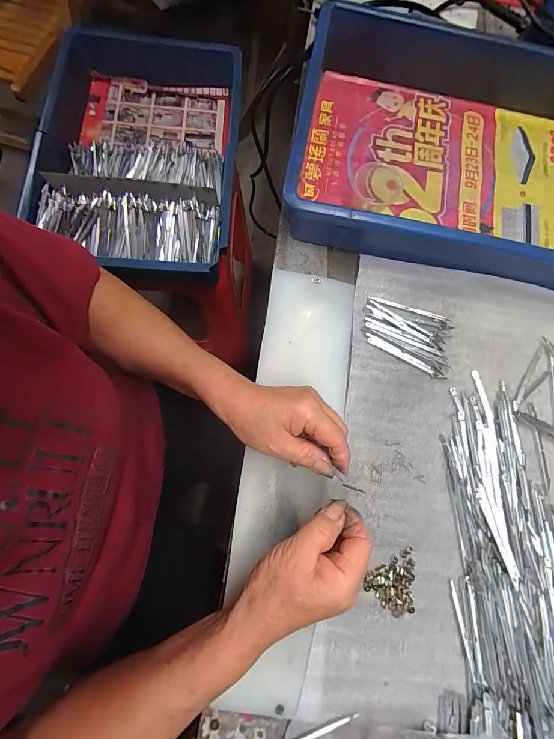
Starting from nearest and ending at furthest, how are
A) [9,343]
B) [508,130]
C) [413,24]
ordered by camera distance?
[9,343] < [413,24] < [508,130]

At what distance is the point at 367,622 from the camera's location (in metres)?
0.315

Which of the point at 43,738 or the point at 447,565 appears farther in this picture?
the point at 447,565

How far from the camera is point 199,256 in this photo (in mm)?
500

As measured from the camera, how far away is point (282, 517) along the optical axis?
322 mm

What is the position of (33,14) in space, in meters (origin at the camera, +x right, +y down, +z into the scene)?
(-0.531, -0.774, 0.757)

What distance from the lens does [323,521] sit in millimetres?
254

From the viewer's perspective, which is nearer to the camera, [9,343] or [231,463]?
[9,343]

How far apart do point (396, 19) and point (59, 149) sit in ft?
1.621

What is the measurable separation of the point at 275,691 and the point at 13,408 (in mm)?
303

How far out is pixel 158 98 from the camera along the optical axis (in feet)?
1.996

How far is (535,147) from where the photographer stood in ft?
1.485

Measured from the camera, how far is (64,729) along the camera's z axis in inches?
9.07

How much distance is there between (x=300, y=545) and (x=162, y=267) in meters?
0.393

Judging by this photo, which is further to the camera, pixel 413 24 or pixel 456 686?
pixel 413 24

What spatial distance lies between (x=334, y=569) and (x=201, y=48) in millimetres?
754

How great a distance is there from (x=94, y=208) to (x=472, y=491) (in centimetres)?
56.5

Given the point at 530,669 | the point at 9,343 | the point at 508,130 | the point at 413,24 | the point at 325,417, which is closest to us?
the point at 9,343

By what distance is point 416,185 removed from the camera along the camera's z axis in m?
0.420

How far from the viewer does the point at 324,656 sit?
29.8 centimetres

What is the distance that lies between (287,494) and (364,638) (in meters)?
0.141

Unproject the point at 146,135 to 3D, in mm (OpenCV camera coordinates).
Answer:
(-221, -397, 589)

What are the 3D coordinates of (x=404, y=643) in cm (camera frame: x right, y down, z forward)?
(11.5, 24.7, 31.3)
